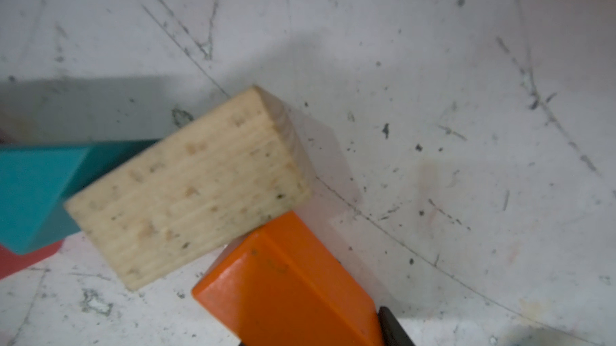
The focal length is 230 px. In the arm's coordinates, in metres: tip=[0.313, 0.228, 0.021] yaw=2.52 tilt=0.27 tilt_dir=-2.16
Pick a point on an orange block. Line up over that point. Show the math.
Orange block: at (281, 293)
Spot straight below the gripper: (323, 323)
Gap right in the picture ≈ -0.012 m
Gap up in the picture ≈ 0.029 m
Picture right, in the arm's axes = (cos(yaw), sin(yaw)) = (cos(2.52), sin(2.52)) = (-0.813, 0.582)
Picture up, in the arm's axes = (-sin(yaw), cos(yaw)) = (-0.582, -0.813)
Move = gap right × picture right + gap up × picture up = -0.012 × (-0.813, 0.582) + 0.029 × (-0.582, -0.813) = (-0.007, -0.031) m
Target = tip + move = (0.313, 0.228) + (-0.007, -0.031) = (0.306, 0.197) m
Length of the move = √((-0.007)² + (-0.031)²) = 0.032 m
Lined up to begin with (within 0.02 m)? 0.032 ≥ 0.02, so no
